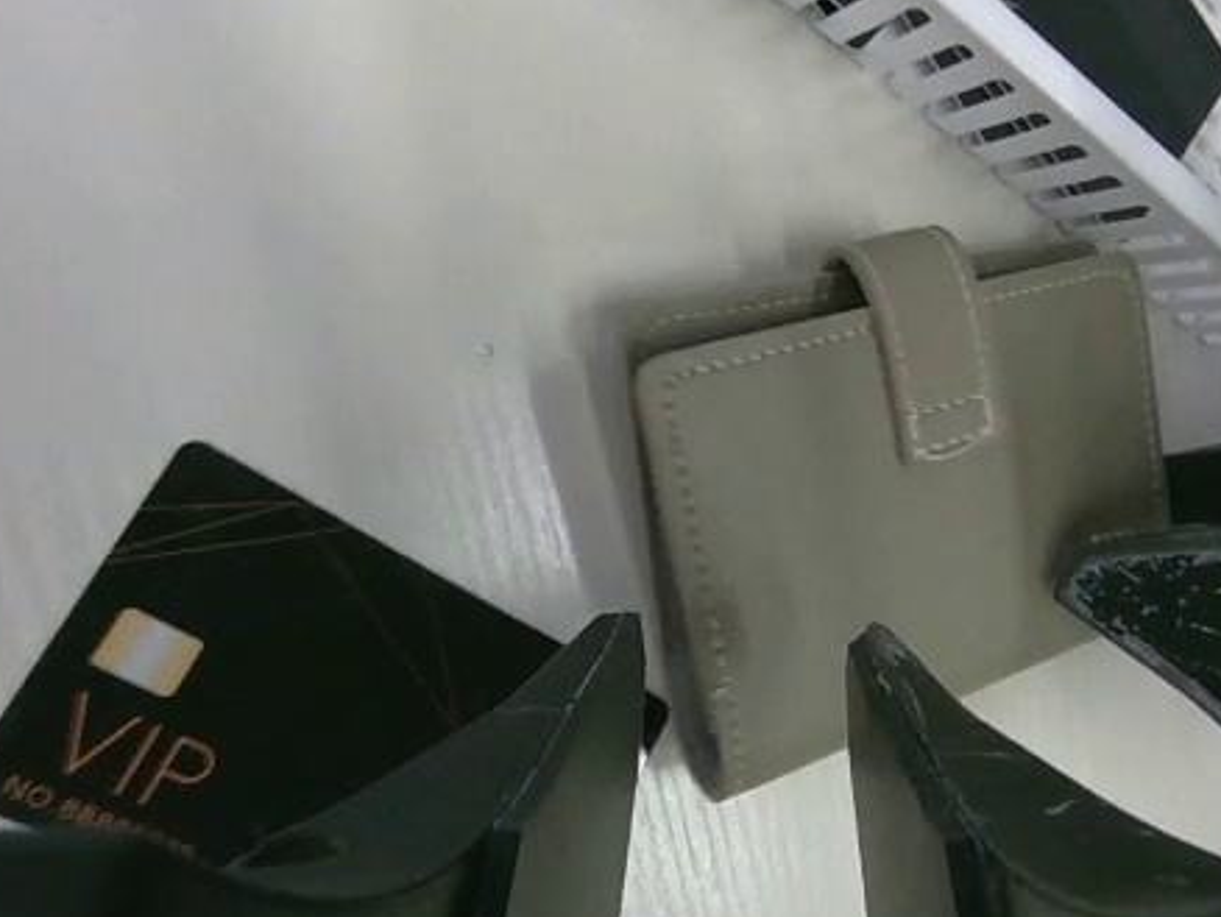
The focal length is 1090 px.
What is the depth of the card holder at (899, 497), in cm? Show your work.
Physical size ≈ 7.6 cm
Edge pixels: (856, 247), (951, 683)
Size in pixels = sqrt((951 - 856)^2 + (683 - 247)^2) = 446 px
Depth = focal length * physical size / size in pixels = 1090 * 7.6 / 446 = 18.6 cm
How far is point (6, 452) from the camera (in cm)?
13.6
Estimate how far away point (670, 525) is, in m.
0.162
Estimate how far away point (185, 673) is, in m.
0.146
